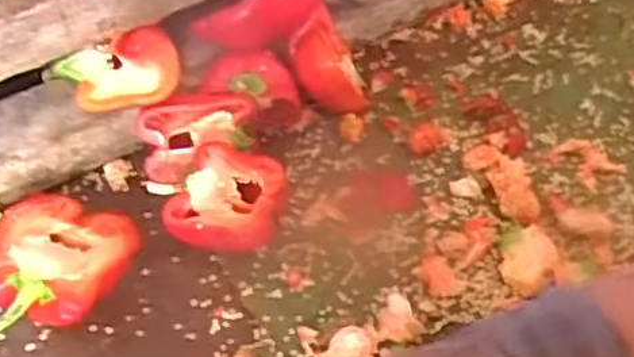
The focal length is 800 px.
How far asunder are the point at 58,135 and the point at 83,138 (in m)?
0.02

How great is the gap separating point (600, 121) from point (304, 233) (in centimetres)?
26.7

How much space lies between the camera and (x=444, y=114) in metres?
0.65

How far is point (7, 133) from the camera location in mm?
584

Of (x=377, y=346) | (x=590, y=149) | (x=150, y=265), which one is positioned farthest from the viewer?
(x=590, y=149)

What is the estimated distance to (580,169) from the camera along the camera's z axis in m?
0.62

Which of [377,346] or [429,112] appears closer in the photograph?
[377,346]

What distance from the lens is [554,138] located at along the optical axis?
2.098 feet

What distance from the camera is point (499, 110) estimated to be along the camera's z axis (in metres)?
0.65

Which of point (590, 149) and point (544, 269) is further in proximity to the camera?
point (590, 149)

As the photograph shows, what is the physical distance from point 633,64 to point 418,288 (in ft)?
1.00

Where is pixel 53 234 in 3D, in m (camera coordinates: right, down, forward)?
(-0.179, 0.038, 0.544)

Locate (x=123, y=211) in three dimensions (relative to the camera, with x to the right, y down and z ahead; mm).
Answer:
(-147, 25, 610)

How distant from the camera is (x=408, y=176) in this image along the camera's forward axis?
61.5 cm

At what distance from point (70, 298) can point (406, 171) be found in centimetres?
26.4

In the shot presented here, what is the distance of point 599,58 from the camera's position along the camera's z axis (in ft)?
2.28

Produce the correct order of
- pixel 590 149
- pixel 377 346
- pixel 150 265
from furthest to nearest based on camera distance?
pixel 590 149
pixel 150 265
pixel 377 346

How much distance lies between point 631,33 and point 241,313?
43.7cm

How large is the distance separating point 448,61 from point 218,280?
0.29m

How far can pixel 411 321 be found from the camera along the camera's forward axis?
1.693 ft

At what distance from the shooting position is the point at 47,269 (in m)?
0.52

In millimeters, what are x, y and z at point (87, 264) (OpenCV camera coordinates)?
(-151, 57, 527)
